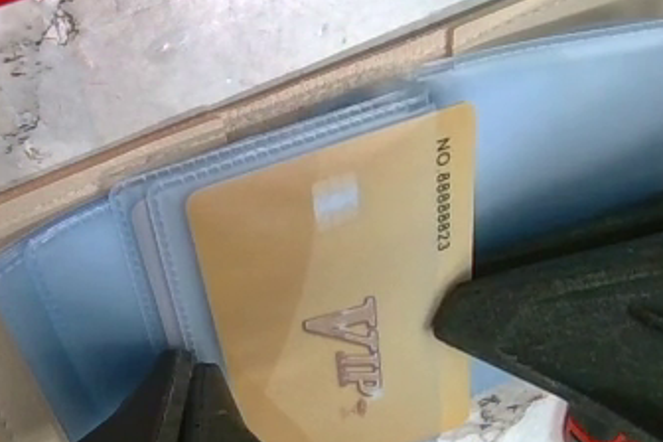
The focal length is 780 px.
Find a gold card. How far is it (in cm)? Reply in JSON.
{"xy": [332, 249], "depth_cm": 14.3}
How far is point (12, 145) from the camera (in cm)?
12.0
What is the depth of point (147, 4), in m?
0.12
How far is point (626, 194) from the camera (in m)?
0.16
